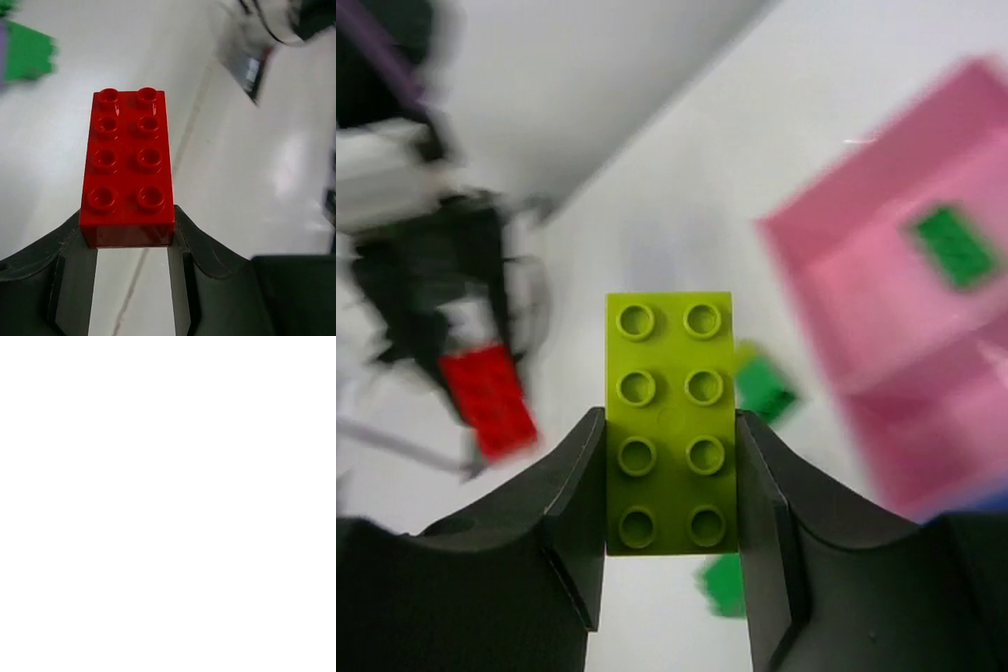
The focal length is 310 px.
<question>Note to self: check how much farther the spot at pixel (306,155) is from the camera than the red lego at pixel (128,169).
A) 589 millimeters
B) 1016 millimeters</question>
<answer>A) 589 millimeters</answer>
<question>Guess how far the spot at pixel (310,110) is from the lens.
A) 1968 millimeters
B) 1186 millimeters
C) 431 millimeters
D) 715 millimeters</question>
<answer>D) 715 millimeters</answer>
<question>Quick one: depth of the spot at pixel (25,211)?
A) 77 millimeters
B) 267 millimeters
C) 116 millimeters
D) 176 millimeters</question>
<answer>B) 267 millimeters</answer>
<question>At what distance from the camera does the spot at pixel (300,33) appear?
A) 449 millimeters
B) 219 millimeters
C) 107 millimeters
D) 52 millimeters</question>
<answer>A) 449 millimeters</answer>
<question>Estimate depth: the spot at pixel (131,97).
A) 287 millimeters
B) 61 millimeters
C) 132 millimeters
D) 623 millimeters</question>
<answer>C) 132 millimeters</answer>
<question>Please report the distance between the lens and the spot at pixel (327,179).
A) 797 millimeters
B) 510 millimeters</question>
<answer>A) 797 millimeters</answer>
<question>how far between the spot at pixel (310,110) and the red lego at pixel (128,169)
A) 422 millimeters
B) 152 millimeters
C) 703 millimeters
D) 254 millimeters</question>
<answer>C) 703 millimeters</answer>
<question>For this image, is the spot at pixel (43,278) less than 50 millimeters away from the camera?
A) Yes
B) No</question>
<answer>B) No</answer>
